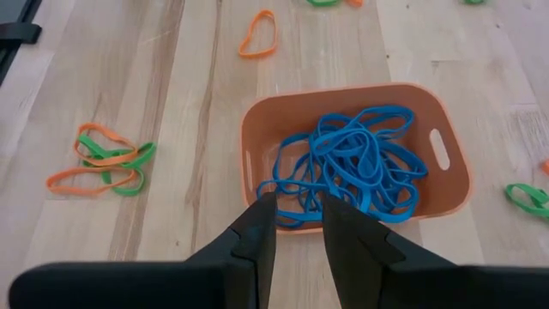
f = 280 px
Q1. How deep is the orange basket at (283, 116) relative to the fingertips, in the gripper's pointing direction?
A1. 13.5 centimeters

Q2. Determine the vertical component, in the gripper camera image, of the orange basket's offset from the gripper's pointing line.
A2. 0.5 centimeters up

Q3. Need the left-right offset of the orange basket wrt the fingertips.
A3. 0.5 centimeters left

